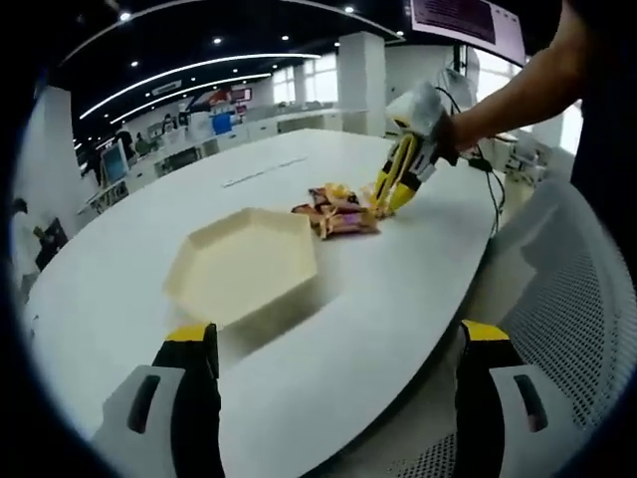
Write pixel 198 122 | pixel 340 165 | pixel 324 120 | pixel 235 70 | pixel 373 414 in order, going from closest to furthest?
pixel 373 414 → pixel 340 165 → pixel 198 122 → pixel 324 120 → pixel 235 70

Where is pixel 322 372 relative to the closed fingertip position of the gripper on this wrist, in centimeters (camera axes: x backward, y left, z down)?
(-3.2, 0.6, 6.9)

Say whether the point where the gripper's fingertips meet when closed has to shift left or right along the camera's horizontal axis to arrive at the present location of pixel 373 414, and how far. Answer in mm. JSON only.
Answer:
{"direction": "right", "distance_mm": 35}

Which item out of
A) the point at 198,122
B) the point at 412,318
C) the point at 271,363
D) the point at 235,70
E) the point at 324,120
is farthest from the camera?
the point at 235,70

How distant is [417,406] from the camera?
0.127 meters

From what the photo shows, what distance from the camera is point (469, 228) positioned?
31.5 cm

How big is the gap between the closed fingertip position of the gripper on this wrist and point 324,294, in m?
0.106

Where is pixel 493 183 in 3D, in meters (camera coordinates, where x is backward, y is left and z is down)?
(-0.487, -0.485, -0.160)

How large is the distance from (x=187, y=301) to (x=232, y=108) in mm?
5780

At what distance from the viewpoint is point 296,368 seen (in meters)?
0.159

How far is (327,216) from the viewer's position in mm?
314

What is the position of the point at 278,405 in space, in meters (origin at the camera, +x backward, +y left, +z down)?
(-0.129, 0.046, 0.141)

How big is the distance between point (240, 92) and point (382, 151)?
5264 millimetres

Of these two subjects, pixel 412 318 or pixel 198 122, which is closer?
pixel 412 318

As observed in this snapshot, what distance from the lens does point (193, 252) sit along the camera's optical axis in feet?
0.892

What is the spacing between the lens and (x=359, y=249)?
288 millimetres

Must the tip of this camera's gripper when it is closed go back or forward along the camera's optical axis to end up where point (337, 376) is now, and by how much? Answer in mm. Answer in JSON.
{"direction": "forward", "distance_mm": 28}

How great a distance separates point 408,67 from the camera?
3.304 meters

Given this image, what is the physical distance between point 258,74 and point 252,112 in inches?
115.88

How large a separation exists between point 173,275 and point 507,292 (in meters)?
0.441

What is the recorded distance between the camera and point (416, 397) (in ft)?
0.443

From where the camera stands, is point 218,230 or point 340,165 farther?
point 340,165

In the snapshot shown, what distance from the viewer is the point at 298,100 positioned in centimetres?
505.1

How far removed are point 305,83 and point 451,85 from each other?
5.698 m

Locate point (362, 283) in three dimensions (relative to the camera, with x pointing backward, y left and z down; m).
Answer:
(-0.239, -0.035, 0.054)

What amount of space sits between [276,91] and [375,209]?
6.579 metres
